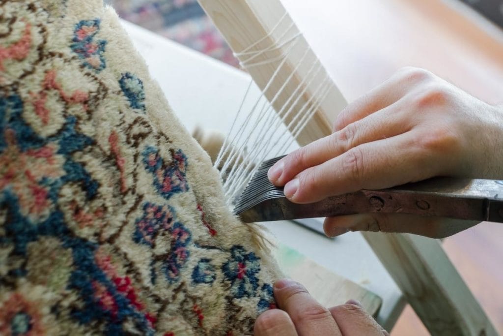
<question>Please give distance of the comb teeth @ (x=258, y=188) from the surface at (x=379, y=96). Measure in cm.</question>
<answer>9.6 centimeters.</answer>
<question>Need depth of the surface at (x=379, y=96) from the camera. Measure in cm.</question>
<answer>43.2 centimeters.</answer>
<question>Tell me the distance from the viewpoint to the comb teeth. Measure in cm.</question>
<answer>43.8 centimeters.</answer>
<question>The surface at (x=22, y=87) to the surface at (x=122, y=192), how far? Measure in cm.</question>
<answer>7.2 centimeters.</answer>
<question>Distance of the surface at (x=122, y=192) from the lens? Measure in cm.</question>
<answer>35.8 centimeters.</answer>
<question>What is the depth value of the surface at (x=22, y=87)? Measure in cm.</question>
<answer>33.4 centimeters.</answer>
